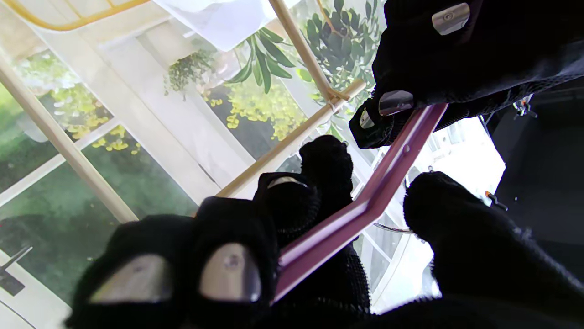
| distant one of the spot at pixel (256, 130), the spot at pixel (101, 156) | the spot at pixel (256, 130) |
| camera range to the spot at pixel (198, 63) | 447 mm |
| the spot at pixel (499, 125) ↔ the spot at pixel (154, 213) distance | 3632 mm |
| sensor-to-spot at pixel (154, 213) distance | 378 mm |
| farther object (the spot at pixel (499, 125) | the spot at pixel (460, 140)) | the spot at pixel (499, 125) |
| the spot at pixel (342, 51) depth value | 616 mm |
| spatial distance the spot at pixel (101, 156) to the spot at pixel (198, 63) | 221 mm |
